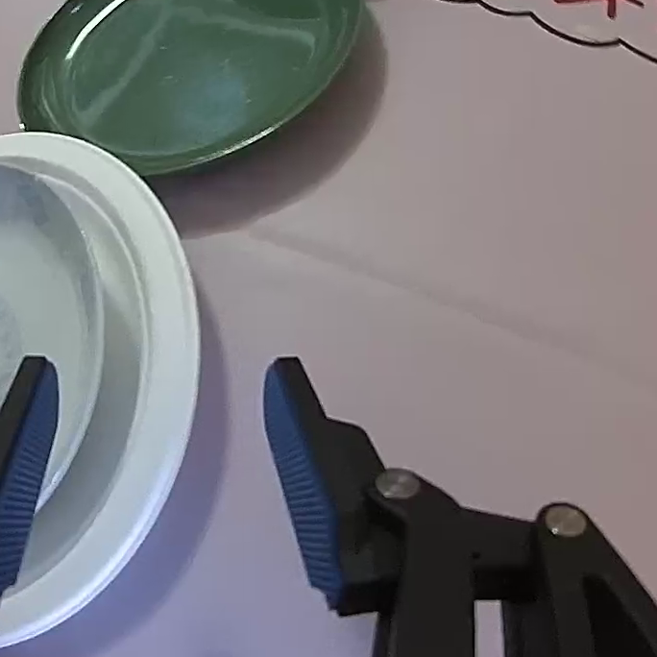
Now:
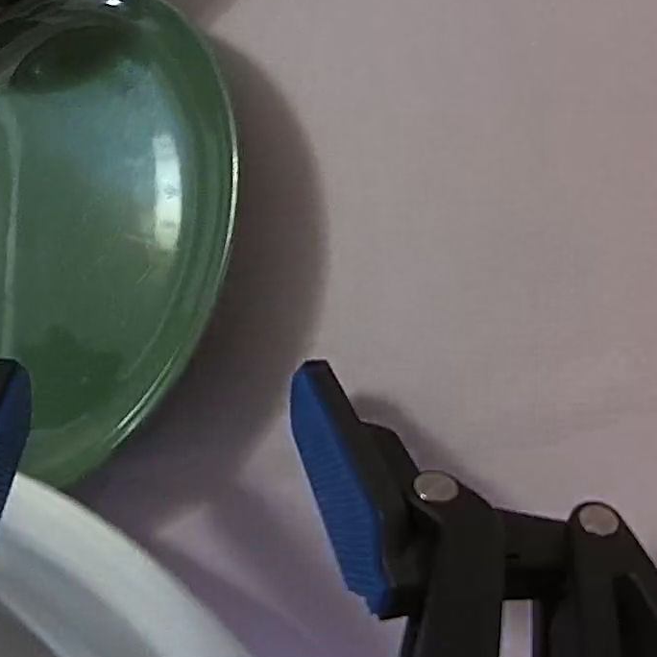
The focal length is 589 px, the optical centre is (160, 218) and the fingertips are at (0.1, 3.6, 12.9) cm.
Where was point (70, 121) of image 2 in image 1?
[249, 5]
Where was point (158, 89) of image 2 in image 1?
[320, 15]
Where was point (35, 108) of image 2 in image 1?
out of view
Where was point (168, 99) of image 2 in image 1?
[322, 22]
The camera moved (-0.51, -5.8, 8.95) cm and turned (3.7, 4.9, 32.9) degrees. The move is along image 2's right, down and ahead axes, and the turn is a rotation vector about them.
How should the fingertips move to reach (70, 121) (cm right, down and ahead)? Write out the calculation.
In image 1: (249, 5)
Lens distortion: too large to triangulate
Depth ≈ 19.4 cm
Right of the camera = (x − centre x) × depth ÷ focal length = (70 − 160) × 19.4 ÷ 589 = -3.0 cm
Down from the camera = (y − centre y) × depth ÷ focal length = (121 − 218) × 19.4 ÷ 589 = -3.2 cm
Offset = (right, down, depth) − fingertips = (-3.0, -3.2, 19.4) − (0.1, 3.6, 12.9) = (-3.1, -6.8, 6.5) cm
Would the fingertips close on that exact spot? no
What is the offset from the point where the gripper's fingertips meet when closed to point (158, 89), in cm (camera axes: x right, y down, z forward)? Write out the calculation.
In image 1: (320, 15)
Lens distortion: too large to triangulate
Depth ≈ 17.3 cm
Right of the camera = (x − centre x) × depth ÷ focal length = (158 − 160) × 17.3 ÷ 589 = -0.1 cm
Down from the camera = (y − centre y) × depth ÷ focal length = (89 − 218) × 17.3 ÷ 589 = -3.8 cm
Offset = (right, down, depth) − fingertips = (-0.1, -3.8, 17.3) − (0.1, 3.6, 12.9) = (-0.2, -7.4, 4.4) cm
Would the fingertips close on that exact spot? no
